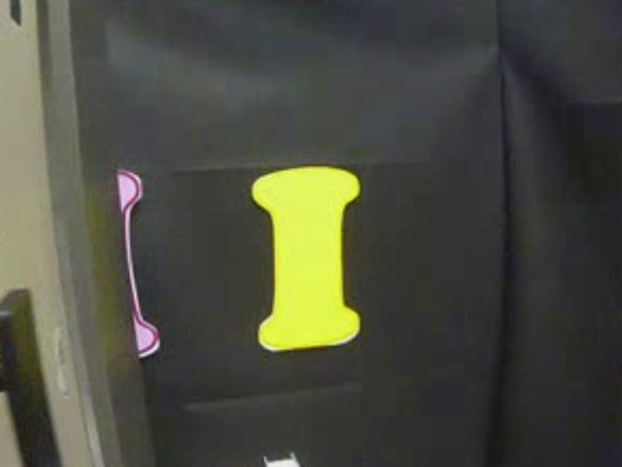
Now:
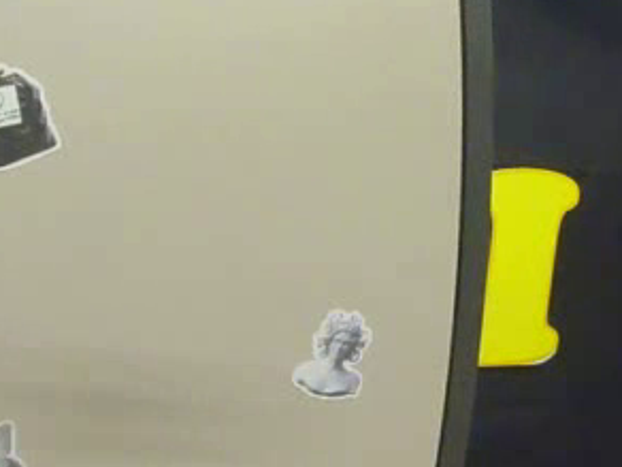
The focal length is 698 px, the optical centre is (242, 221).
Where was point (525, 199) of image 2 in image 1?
[301, 196]
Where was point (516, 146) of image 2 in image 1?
[291, 149]
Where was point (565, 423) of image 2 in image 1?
[377, 397]
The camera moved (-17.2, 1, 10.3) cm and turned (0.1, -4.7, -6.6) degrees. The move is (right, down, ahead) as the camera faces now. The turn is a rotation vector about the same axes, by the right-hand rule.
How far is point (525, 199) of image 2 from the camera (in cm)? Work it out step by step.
Same point in image 1: (301, 196)
Lens distortion: too large to triangulate
Depth by eye ≈ 77.3 cm
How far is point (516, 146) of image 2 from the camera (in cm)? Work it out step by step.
Same point in image 1: (291, 149)
Lens distortion: too large to triangulate
Depth by eye ≈ 76.9 cm
